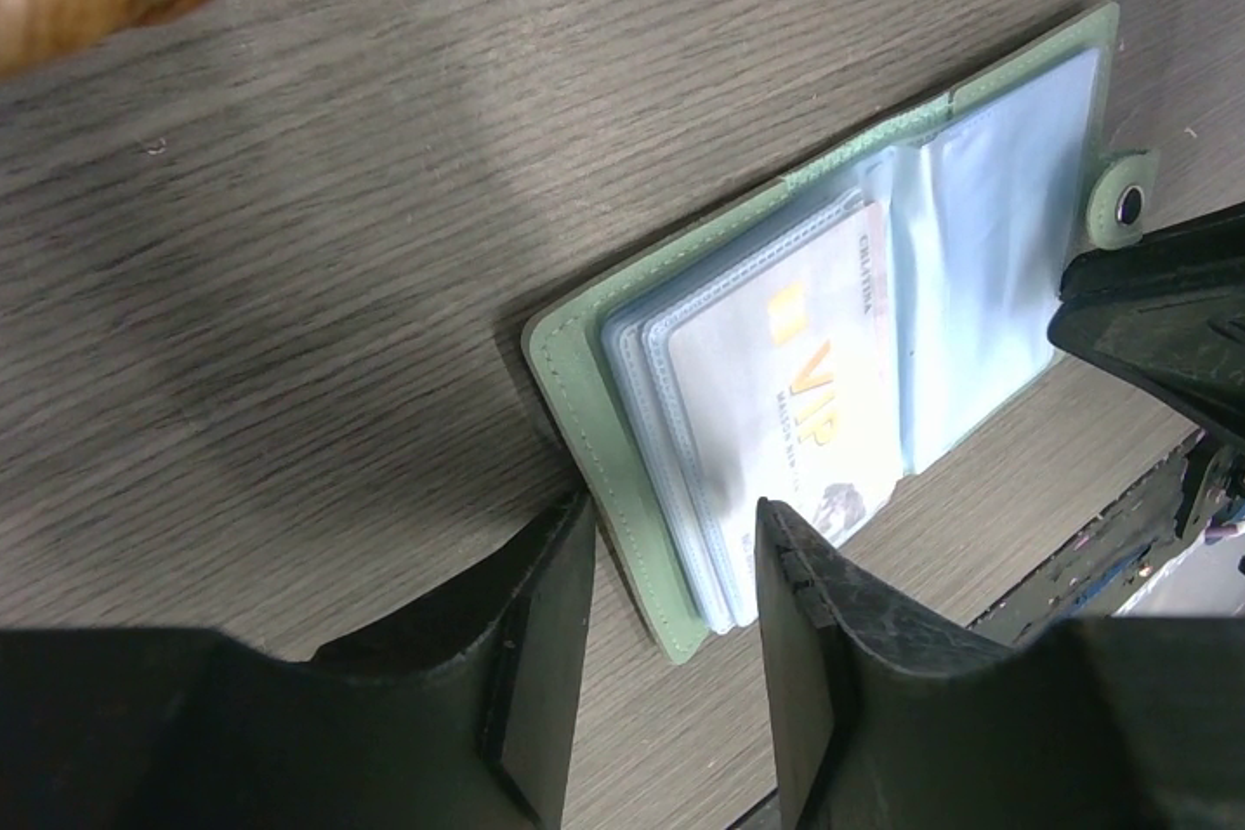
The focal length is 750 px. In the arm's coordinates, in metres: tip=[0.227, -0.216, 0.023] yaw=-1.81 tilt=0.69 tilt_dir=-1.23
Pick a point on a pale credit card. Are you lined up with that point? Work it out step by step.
Pale credit card: pixel (783, 351)
Spot straight below the gripper: (665, 505)
Error right in the image ≈ 0.026 m
Error up in the image ≈ 0.028 m
Image right, in the arm's axes = (cos(yaw), sin(yaw)) = (cos(-1.81), sin(-1.81)) = (-0.237, -0.972)
Image up, in the arm's axes = (-sin(yaw), cos(yaw)) = (0.972, -0.237)
Move = error right * image right + error up * image up = 0.026 * (-0.237, -0.972) + 0.028 * (0.972, -0.237) = (0.021, -0.032) m
Goal = tip + move = (0.227, -0.216) + (0.021, -0.032) = (0.248, -0.248) m
Length of the move = sqrt(0.021^2 + (-0.032)^2) = 0.038 m
Lined up (within 0.02 m)? 0.038 >= 0.02, so no
